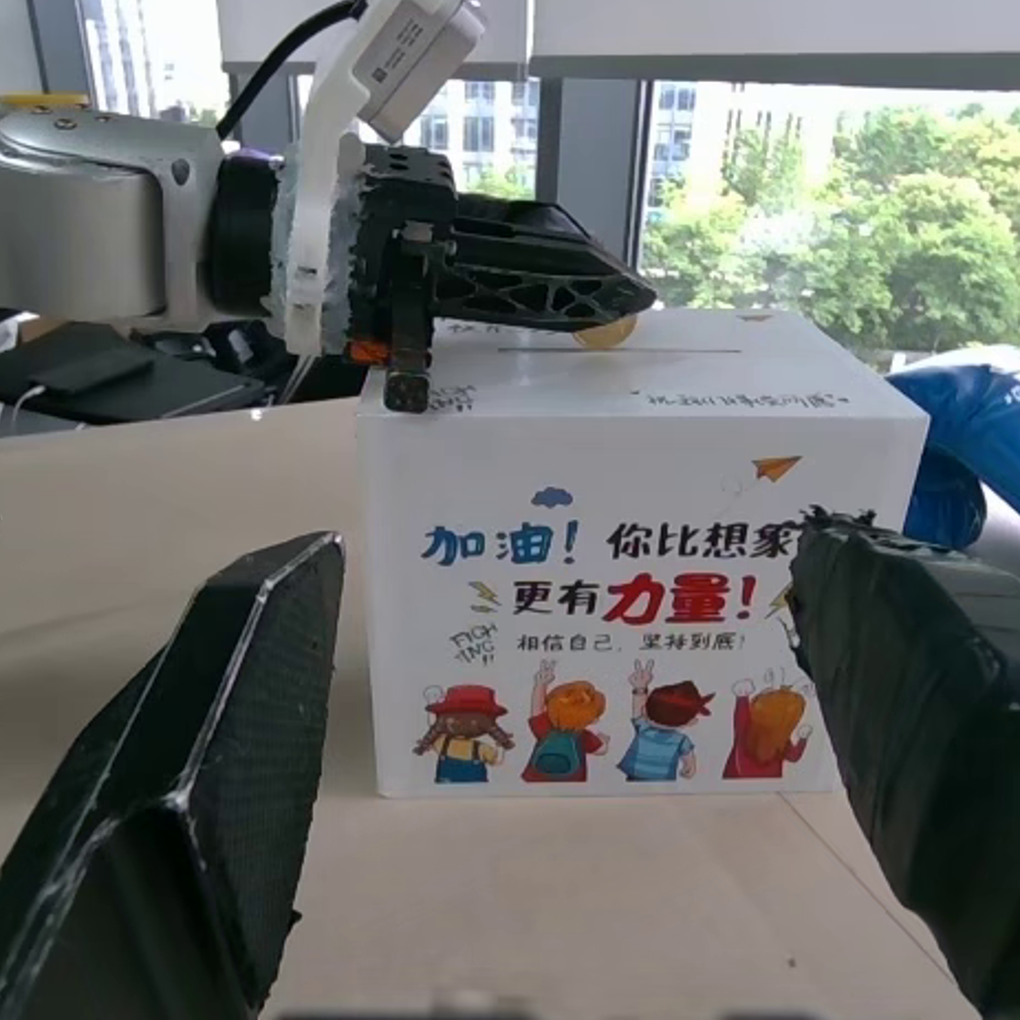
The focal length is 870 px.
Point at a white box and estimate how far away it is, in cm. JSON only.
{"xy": [582, 518], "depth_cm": 25.3}
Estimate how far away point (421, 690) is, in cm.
28.0
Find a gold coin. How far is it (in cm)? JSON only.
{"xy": [609, 335], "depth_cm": 30.1}
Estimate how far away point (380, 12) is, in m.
0.23
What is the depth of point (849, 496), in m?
0.24
